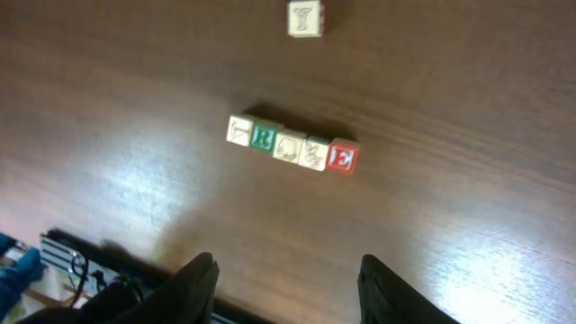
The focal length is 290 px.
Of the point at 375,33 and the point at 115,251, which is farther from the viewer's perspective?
the point at 115,251

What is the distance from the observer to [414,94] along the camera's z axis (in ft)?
1.00

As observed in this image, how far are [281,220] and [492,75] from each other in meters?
0.28

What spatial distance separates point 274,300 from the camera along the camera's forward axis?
1.403 feet

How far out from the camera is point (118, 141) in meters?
0.43

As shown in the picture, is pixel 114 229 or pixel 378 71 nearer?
pixel 378 71

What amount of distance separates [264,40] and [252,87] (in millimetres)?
55

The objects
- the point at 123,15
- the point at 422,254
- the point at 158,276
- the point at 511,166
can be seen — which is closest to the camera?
the point at 511,166

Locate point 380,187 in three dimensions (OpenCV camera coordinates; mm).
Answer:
(111, 31, 341)

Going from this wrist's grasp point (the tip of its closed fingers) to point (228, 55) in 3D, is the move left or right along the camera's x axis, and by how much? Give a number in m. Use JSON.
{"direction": "left", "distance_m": 0.069}

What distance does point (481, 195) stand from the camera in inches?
12.27

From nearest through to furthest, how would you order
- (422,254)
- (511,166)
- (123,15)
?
(511,166), (422,254), (123,15)

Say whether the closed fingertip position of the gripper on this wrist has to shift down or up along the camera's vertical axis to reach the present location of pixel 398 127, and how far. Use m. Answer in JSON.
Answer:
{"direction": "up", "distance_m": 0.072}

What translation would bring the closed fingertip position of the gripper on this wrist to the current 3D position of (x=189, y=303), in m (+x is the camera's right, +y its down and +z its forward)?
(-0.024, 0.000, -0.023)

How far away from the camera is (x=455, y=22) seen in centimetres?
27.9

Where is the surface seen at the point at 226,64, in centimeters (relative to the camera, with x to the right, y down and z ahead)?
(-7.2, -11.8, 35.6)

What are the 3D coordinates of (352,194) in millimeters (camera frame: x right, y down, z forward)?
(81, 41, 353)

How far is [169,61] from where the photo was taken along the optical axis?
377 millimetres

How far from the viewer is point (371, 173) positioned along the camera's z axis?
0.34 metres

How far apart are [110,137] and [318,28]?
345 mm

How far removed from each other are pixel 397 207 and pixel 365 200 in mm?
36

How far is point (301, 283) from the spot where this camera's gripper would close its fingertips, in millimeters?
341

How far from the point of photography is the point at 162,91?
0.39 m

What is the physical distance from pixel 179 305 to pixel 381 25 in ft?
1.03

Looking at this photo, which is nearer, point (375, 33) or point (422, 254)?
point (375, 33)

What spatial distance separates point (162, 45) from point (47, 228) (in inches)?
16.71

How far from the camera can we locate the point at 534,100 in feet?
0.91
